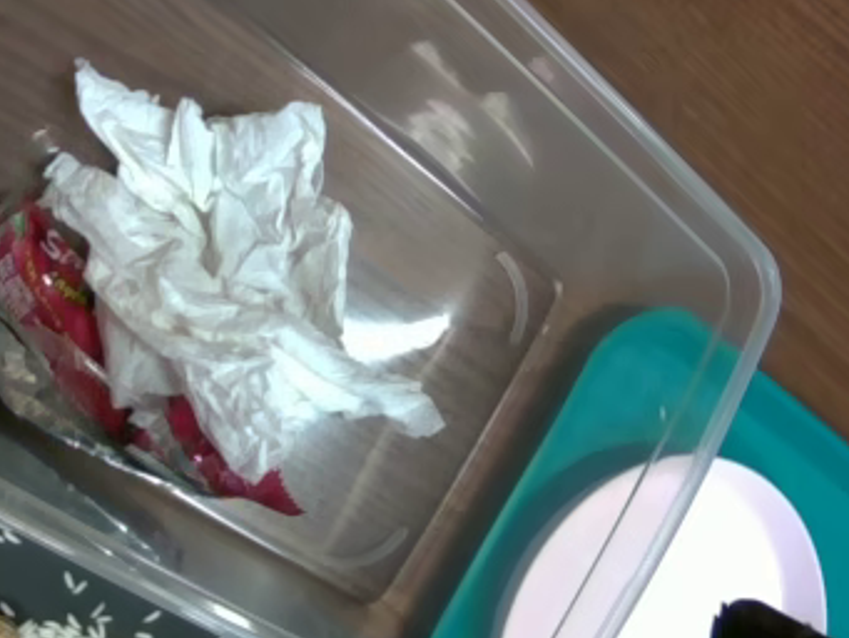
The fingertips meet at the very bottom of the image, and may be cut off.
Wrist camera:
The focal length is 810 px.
Compute the distance along the gripper's forward axis from the finger tips to the white napkin at (215, 233).
18.5 centimeters ahead.
Where's the white napkin at (215, 233) relative to the claw, left or right?
My answer: left.
